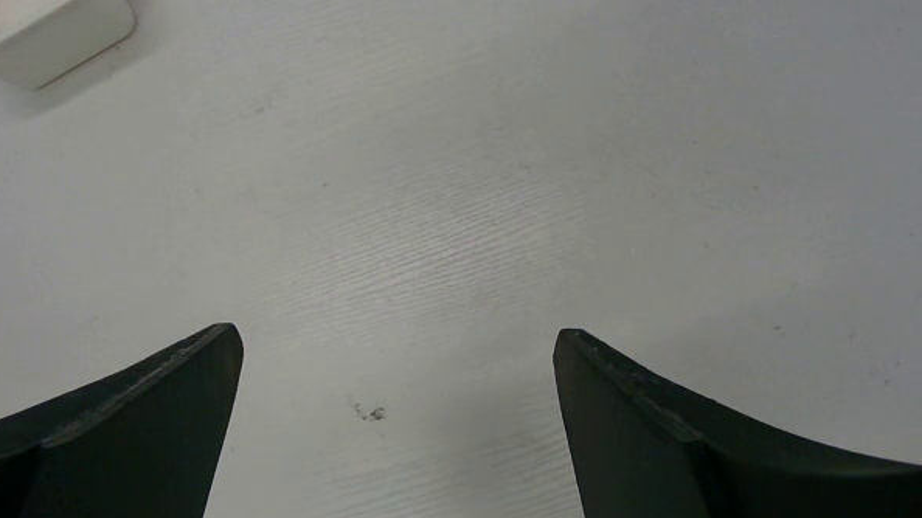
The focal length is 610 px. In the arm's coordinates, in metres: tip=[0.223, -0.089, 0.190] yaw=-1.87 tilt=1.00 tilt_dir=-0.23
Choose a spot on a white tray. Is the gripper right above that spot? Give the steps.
White tray: at (41, 27)
Where the gripper would land: (445, 339)
Error right in the picture ≈ -0.207 m
Error up in the picture ≈ 0.161 m
Picture right, in the arm's axes = (cos(yaw), sin(yaw)) = (cos(-1.87), sin(-1.87)) = (-0.295, -0.956)
Picture up, in the arm's axes = (-sin(yaw), cos(yaw)) = (0.956, -0.295)
Move = error right * picture right + error up * picture up = -0.207 * (-0.295, -0.956) + 0.161 * (0.956, -0.295) = (0.215, 0.150) m
New position = tip + move = (0.223, -0.089) + (0.215, 0.150) = (0.438, 0.061) m
Length of the move = sqrt(0.215^2 + 0.150^2) = 0.262 m
Lined up (within 0.02 m)? 0.262 >= 0.02, so no
